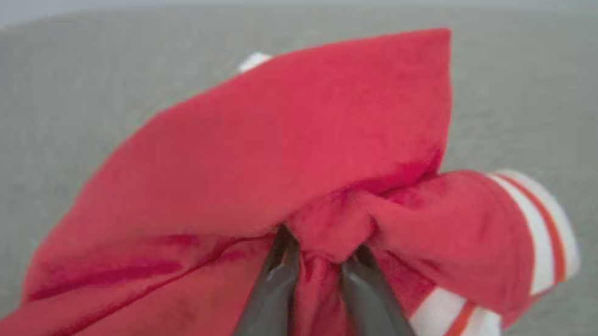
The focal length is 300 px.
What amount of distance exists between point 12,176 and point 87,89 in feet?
0.225

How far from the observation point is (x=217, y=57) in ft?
0.684

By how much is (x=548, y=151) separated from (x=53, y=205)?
0.917 ft

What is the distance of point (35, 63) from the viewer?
23.1cm

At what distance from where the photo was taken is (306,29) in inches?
8.67

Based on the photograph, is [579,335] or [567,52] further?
[567,52]

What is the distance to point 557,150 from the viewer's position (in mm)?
163

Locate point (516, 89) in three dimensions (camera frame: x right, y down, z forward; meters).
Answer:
(0.142, -0.052, 0.186)

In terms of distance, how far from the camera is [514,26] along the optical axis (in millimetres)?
215

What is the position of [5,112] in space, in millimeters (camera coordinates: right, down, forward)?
(-198, -37, 210)

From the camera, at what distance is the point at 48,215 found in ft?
0.542

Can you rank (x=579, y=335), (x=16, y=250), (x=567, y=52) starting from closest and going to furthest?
(x=579, y=335) < (x=16, y=250) < (x=567, y=52)

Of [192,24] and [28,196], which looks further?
[192,24]

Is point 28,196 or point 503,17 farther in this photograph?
point 503,17

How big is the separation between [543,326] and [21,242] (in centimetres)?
25.9

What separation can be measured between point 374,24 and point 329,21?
1.30 inches

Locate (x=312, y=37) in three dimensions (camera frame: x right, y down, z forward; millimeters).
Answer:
(9, -92, 215)

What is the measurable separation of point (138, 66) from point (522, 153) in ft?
0.817

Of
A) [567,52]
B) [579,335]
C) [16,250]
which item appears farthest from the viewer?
[567,52]

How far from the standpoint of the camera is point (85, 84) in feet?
0.690

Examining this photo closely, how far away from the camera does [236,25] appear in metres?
0.226

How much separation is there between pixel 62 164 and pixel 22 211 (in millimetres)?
32

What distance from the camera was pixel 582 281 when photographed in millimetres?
129
